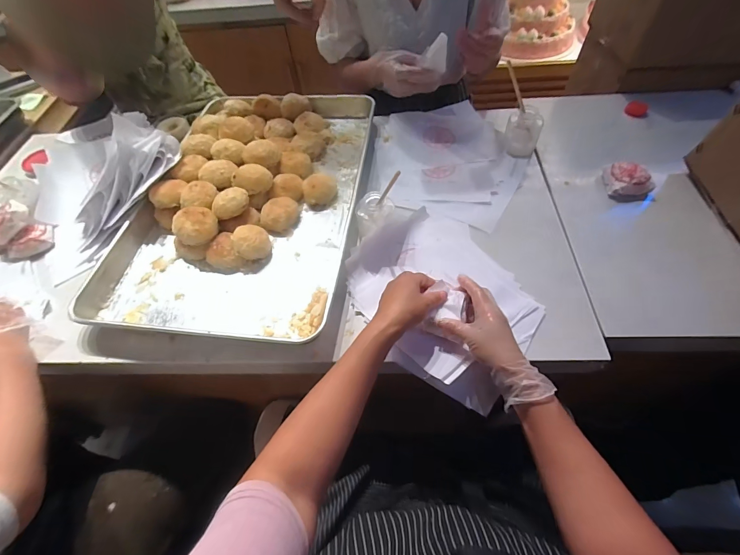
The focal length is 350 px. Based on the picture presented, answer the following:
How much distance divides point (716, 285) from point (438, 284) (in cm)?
44.3

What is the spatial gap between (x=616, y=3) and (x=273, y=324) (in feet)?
3.256

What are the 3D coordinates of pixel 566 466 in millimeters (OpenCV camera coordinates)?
(199, 192, 353)

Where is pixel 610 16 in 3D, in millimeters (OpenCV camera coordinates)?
(545, -591, 789)

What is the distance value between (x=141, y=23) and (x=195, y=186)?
927 mm

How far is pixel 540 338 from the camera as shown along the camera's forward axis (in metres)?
0.489

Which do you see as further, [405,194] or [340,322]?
[405,194]

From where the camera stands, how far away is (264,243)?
58.7 cm

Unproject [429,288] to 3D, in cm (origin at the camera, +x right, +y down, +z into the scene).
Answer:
(8.5, 1.6, 50.1)

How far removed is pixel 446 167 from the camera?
0.688 meters

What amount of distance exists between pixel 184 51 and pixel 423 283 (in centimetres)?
105.3

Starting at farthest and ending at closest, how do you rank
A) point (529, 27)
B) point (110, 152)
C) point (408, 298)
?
point (529, 27), point (110, 152), point (408, 298)

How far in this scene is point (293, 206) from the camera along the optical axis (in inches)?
24.63

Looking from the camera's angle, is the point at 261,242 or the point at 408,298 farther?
the point at 261,242

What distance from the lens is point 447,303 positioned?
0.496 meters

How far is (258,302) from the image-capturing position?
55.1cm

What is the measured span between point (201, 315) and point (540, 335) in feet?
1.663

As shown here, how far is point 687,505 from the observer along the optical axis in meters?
1.037

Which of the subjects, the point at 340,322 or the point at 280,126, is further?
the point at 280,126

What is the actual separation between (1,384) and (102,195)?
0.323 metres

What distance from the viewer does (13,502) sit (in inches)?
15.89

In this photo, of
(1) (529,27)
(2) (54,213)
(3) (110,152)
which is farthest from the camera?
(1) (529,27)

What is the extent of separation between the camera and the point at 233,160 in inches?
26.42
